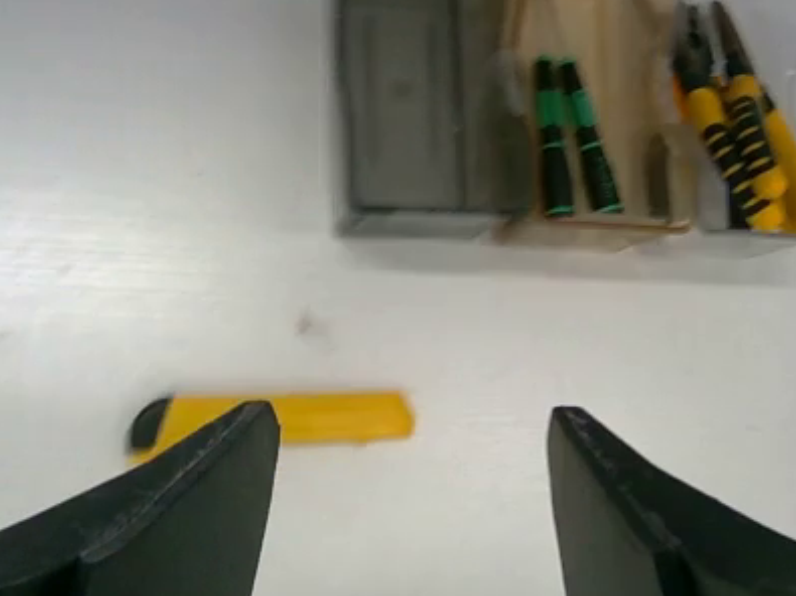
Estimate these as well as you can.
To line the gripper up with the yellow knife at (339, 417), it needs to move 40 mm to the left.
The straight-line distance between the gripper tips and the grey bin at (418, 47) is 300 mm.
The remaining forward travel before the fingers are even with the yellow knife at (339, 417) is 117 mm.
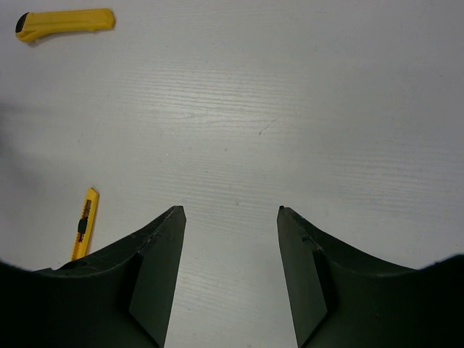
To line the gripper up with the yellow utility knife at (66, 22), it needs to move 186 mm to the left.
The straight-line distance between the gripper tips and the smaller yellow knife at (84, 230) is 224 mm.
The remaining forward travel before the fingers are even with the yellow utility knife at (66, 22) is 254 mm.
